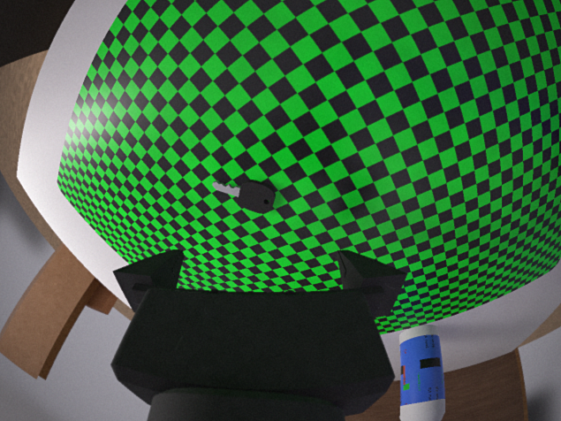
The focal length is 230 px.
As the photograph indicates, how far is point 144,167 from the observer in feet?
0.521

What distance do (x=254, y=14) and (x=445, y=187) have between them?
0.149m

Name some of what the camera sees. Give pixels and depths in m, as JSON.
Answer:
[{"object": "bottle", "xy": [421, 375], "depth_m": 0.185}, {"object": "key", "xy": [251, 195], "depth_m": 0.152}]

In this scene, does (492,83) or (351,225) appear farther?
(351,225)

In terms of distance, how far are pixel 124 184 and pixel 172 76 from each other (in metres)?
0.117

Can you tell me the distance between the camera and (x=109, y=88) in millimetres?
118

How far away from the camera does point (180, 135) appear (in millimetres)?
136

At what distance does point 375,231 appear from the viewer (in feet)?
0.506

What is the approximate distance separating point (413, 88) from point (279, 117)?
7.4cm

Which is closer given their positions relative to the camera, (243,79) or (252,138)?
(243,79)

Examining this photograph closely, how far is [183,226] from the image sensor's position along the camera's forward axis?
0.634 feet

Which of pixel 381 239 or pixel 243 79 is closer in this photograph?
pixel 243 79

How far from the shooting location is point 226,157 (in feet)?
0.462

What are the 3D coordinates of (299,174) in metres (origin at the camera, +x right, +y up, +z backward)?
(0.012, 0.022, -0.139)

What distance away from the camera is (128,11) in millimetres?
82

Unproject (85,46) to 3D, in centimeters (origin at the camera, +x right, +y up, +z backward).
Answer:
(-14.9, 12.5, -9.6)

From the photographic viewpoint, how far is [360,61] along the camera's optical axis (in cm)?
9.1

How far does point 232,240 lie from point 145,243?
0.121m
